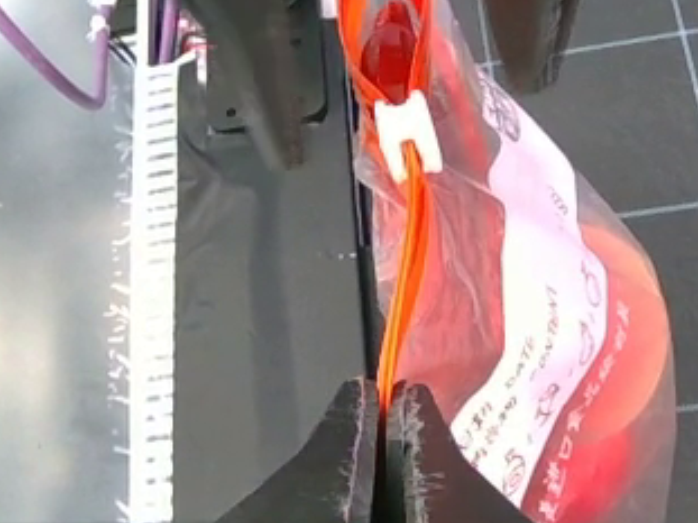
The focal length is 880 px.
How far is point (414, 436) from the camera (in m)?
0.113
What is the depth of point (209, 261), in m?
0.486
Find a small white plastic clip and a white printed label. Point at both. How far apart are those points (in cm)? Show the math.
Small white plastic clip: at (405, 122), depth ≈ 16.6 cm
White printed label: at (555, 279), depth ≈ 20.2 cm
Offset in the image plane ≈ 4.5 cm
Depth offset = 20.2 − 16.6 = 3.6 cm
Distance = √(offset in the image plane² + depth offset²) = √(4.5² + 3.6²) = 5.8 cm
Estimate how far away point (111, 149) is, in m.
0.521
